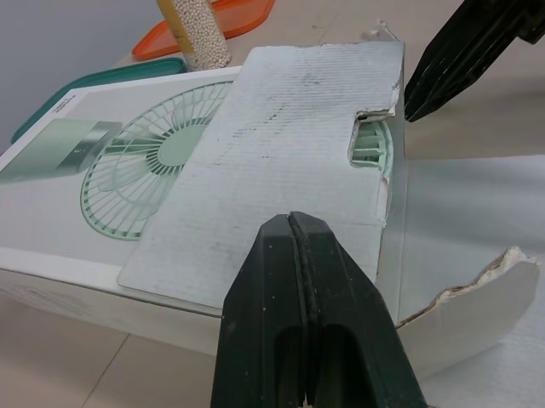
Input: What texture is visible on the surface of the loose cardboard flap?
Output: The cardboard flap has fine parallel ridges running across it.
Input: So how far away from us is pixel 203,130 in this picture?
Output: about 175 millimetres
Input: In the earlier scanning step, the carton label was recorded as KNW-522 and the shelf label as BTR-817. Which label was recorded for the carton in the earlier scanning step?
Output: The carton label was recorded as KNW-522.
Input: Camera distance of pixel 73,292?
Output: about 143 millimetres
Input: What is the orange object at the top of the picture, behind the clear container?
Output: It appears to be a shallow orange plastic tray or dish with a curved rim.
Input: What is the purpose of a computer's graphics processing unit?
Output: A graphics processing unit performs many calculations in parallel, chiefly to render images and video.
Input: What's the additional depth of the pale green fan at 372,143 compared with pixel 271,290?
Output: about 64 millimetres
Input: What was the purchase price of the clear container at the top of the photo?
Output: The photo cannot show that.
